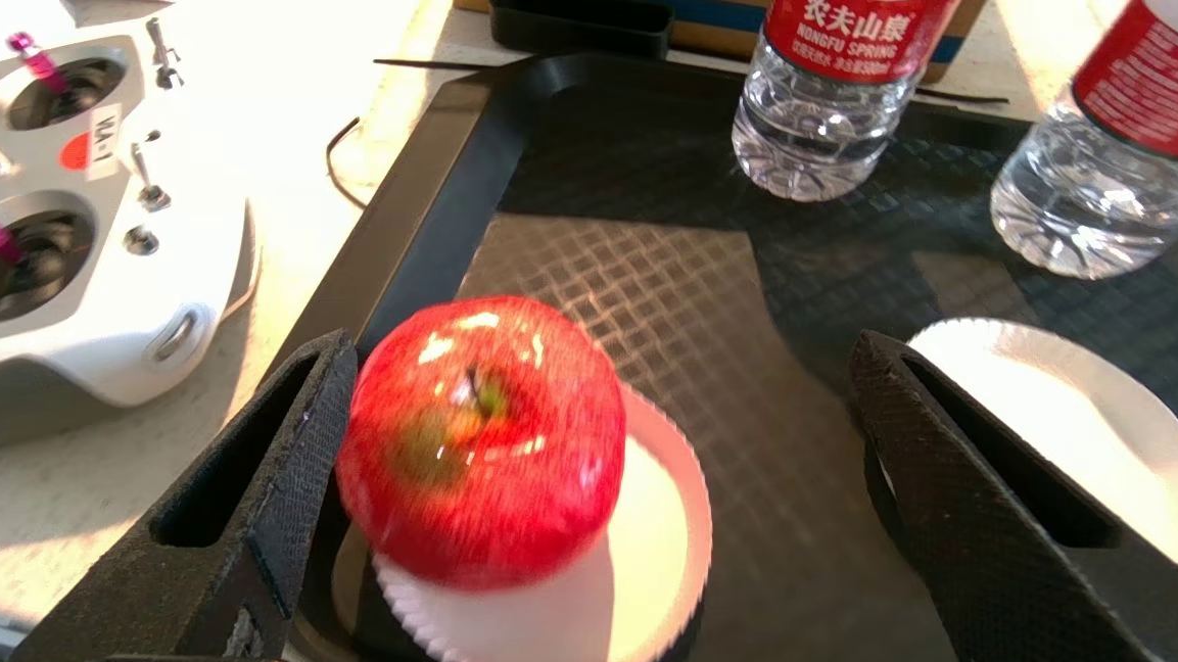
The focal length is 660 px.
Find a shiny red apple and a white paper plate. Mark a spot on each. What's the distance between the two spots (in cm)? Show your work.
Shiny red apple: pixel (480, 439), depth ≈ 15.3 cm
White paper plate: pixel (631, 571), depth ≈ 20.1 cm
Offset across the image ≈ 6.1 cm
Depth offset = 20.1 − 15.3 = 4.8 cm
Total distance = √(offset across the image² + depth offset²) = √(6.1² + 4.8²) = 7.8 cm
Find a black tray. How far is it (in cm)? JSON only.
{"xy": [713, 255], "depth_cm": 28.4}
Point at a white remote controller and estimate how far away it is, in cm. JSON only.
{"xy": [48, 203], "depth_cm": 23.8}
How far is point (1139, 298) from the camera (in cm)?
27.6
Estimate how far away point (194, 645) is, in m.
0.066
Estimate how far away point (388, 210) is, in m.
0.271
